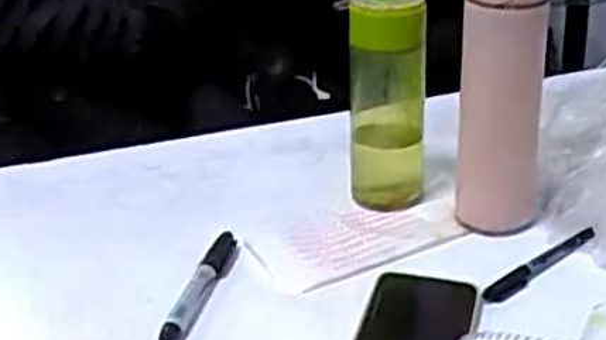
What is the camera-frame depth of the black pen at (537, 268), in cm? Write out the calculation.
Edge pixels: (483, 301), (594, 232)
True size across the line of sight ≈ 10.2 cm
Size in the image = √((594 − 483)² + (301 − 232)²) = 131 px
Focal length ≈ 900 px
Depth = focal length × true size / size in the image = 900 × 10.2 / 131 = 70.1 cm
